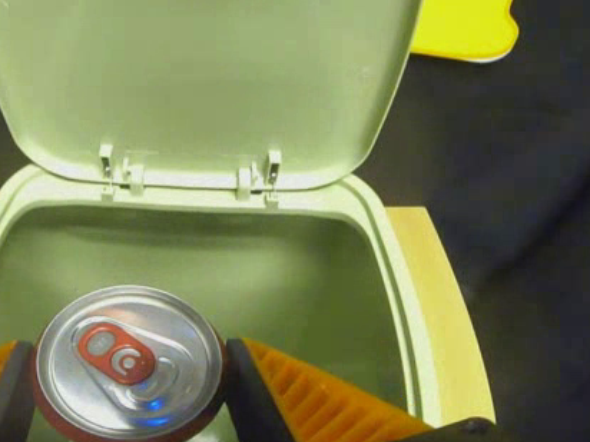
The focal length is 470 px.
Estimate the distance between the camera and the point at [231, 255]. 318 mm.
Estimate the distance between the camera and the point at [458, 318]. 539 mm.
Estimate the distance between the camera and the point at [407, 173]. 567 mm.
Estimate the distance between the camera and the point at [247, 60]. 191 mm.
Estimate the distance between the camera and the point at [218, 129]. 225 mm.
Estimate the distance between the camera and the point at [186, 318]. 141 mm.
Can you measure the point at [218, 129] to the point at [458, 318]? 444 mm.
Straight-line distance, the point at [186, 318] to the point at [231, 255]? 177 mm.
